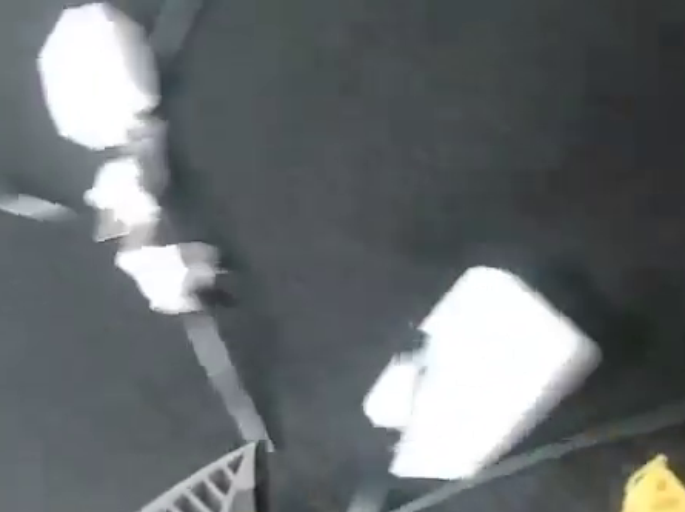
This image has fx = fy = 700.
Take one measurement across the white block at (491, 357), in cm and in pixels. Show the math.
True size: about 6.4 cm
Edge pixels: (393, 456), (547, 302)
Size in the image = sqrt((547 - 393)^2 + (456 - 302)^2) = 218 px
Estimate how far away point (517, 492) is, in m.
0.190
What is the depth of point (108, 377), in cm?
30.0
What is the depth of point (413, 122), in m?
0.224
